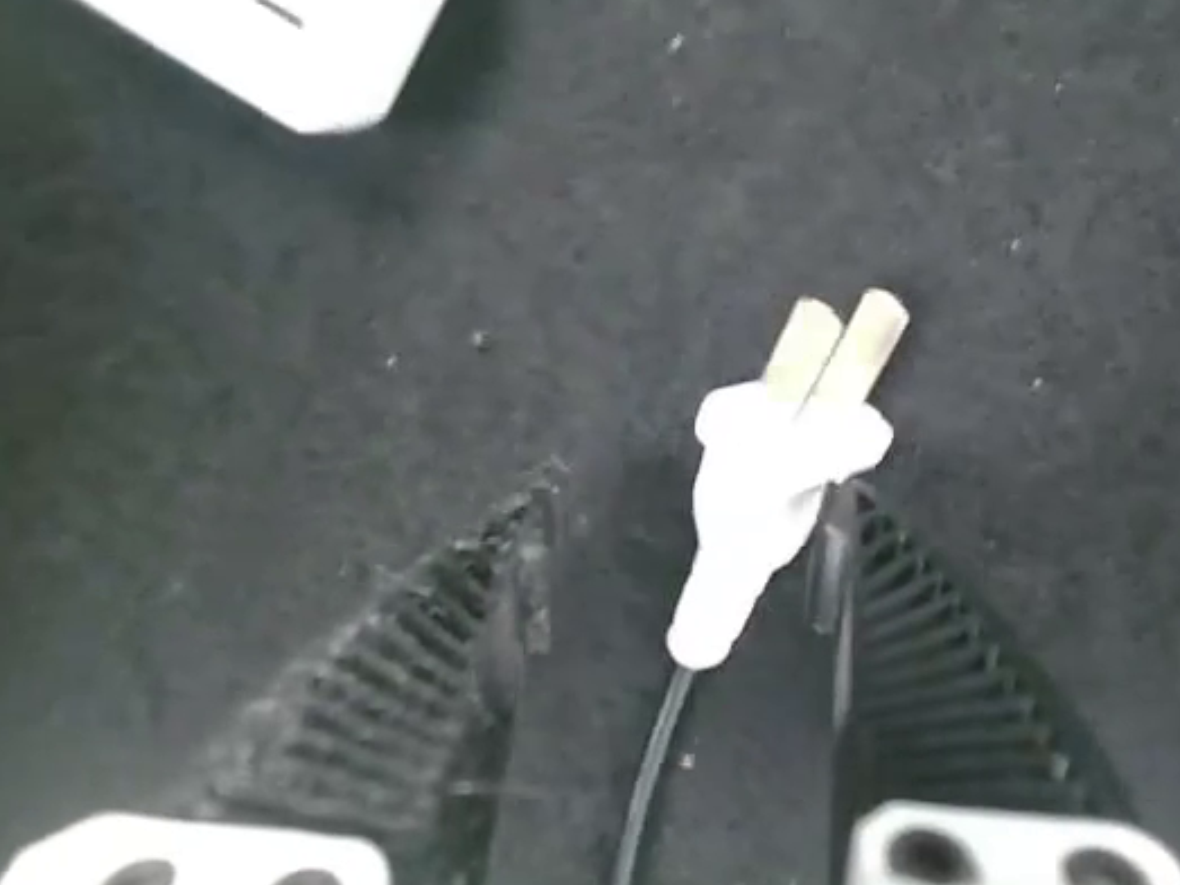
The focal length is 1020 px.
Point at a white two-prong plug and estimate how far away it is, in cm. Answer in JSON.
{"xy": [786, 434], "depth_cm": 12.1}
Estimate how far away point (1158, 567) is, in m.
0.135
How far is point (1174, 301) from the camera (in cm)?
12.5
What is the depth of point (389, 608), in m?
0.106
